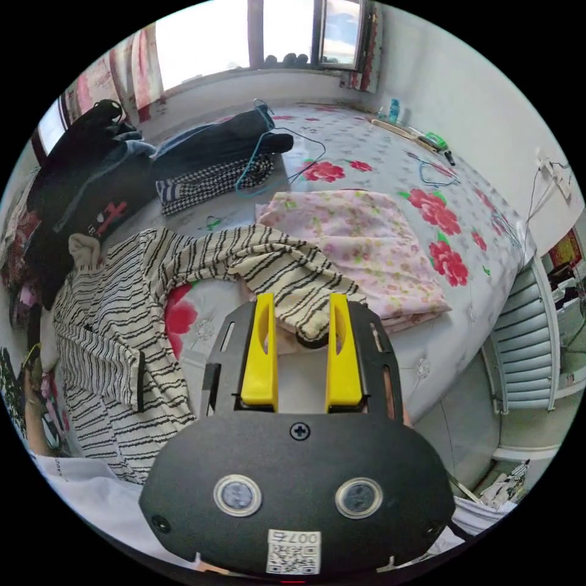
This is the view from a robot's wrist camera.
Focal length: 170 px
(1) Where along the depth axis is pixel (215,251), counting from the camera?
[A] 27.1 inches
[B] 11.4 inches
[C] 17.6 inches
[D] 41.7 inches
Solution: [B]
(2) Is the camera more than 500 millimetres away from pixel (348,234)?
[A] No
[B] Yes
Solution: [A]
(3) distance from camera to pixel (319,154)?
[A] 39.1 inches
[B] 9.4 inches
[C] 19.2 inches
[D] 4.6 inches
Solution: [C]
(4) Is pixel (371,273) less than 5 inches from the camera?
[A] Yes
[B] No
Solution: [B]
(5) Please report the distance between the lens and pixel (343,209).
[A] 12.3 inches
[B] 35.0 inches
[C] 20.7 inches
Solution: [A]
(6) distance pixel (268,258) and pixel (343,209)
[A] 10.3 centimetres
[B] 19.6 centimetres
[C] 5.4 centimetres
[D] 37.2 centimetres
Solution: [B]
